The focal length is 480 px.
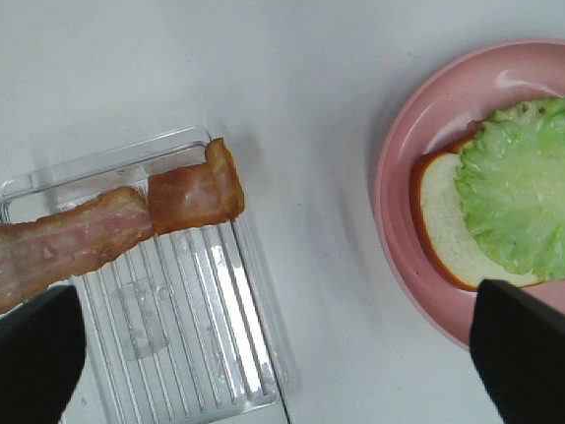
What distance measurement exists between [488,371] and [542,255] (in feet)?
0.735

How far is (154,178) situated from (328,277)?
0.138m

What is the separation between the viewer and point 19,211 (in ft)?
1.105

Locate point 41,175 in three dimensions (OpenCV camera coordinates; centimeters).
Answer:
(-14.6, -2.2, 29.5)

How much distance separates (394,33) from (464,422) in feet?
0.889

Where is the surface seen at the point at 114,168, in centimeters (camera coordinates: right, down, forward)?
(-10.3, -2.7, 29.8)

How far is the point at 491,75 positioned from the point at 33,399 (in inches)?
12.77

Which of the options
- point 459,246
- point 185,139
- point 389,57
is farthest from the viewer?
point 389,57

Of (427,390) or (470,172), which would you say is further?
(427,390)

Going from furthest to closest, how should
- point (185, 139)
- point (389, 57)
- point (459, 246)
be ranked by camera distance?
point (389, 57)
point (459, 246)
point (185, 139)

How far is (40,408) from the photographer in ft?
0.335

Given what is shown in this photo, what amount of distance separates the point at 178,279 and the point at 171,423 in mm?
97

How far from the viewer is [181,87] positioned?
1.113 ft

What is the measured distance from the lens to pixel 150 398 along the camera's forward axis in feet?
1.112

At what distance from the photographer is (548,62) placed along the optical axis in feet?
1.053

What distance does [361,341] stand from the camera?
34.0cm

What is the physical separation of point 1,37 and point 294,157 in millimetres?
224

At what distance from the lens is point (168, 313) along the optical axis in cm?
33.9

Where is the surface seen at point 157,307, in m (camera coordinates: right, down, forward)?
(-0.086, 0.066, 0.339)

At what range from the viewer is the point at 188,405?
0.340 meters

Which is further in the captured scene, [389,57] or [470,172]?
[389,57]

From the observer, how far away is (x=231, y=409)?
0.340m

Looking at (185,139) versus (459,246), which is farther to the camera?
(459,246)
